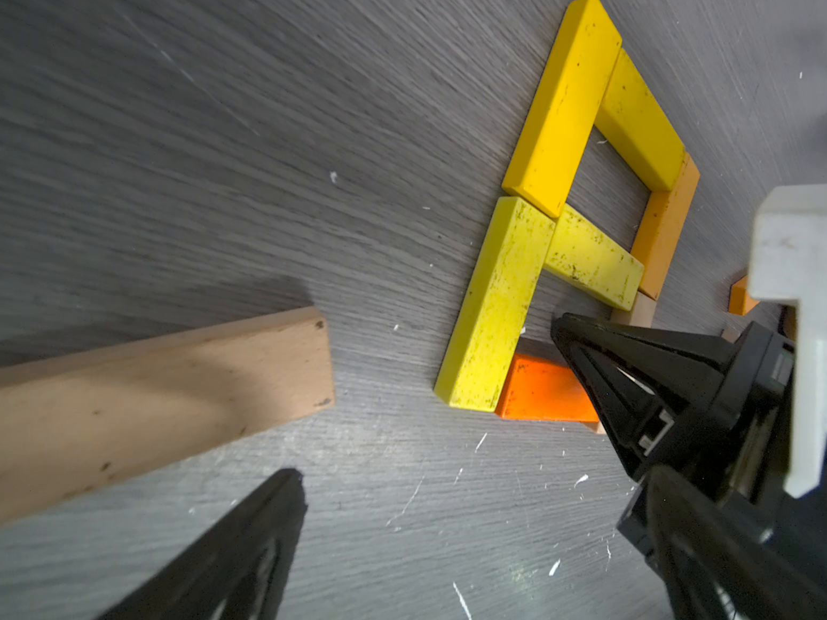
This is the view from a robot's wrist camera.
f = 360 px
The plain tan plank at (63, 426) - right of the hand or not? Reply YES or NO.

NO

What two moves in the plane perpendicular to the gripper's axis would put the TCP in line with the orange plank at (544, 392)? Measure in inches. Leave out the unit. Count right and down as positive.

(1.6, 1.6)

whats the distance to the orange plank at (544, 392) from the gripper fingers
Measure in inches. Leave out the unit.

3.9

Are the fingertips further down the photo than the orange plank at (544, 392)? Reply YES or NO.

YES

